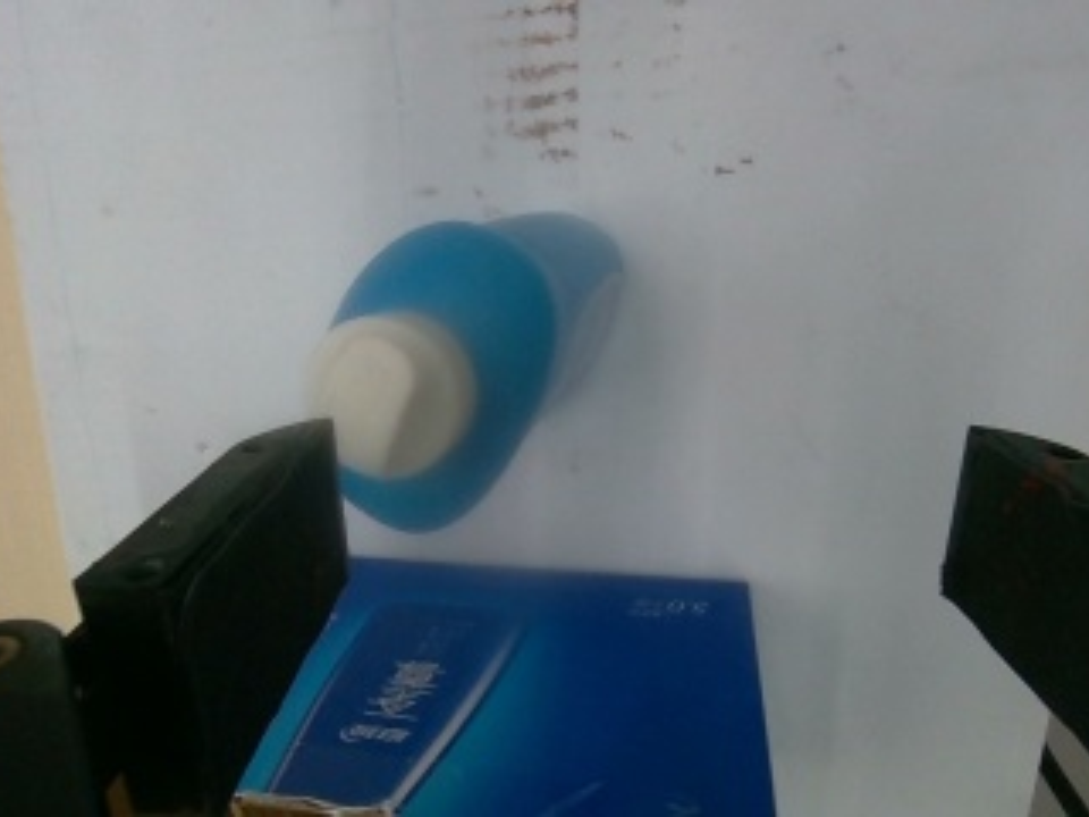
Query: How far from the bottle located at x=474, y=311 is the box located at x=515, y=692?
a) 0.162 m
b) 0.295 m
Result: a
Query: Let me know whether the white cap located at x=396, y=389 exceeds 0.06 m in width.
a) No
b) Yes
Result: a
